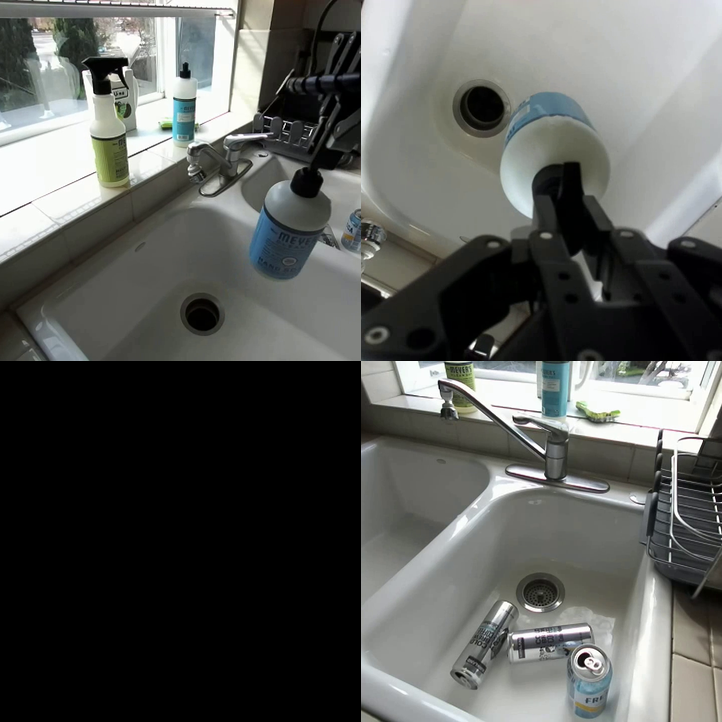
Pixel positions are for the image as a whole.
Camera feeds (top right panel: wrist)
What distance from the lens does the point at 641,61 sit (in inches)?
25.30

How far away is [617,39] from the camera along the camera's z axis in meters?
0.628

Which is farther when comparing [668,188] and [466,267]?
[668,188]

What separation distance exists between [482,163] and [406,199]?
0.230 m

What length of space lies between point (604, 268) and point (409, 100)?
0.570 meters

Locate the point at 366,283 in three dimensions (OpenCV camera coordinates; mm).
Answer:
(-233, 137, 467)

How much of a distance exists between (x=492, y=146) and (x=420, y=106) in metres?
0.163

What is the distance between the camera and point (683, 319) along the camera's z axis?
3.34 inches

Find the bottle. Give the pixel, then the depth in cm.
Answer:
(556, 140), 18.9 cm

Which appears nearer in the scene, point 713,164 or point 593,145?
point 593,145

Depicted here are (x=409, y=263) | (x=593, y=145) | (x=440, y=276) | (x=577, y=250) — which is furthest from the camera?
(x=409, y=263)

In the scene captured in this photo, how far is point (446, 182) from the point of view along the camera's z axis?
0.649 metres

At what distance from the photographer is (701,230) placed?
1.643 feet

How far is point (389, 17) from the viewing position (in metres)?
0.405

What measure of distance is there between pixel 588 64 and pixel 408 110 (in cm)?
32.6

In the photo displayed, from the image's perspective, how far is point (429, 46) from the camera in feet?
1.894

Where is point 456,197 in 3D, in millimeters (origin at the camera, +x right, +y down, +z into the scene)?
(-149, 30, 629)

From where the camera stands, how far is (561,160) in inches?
7.45
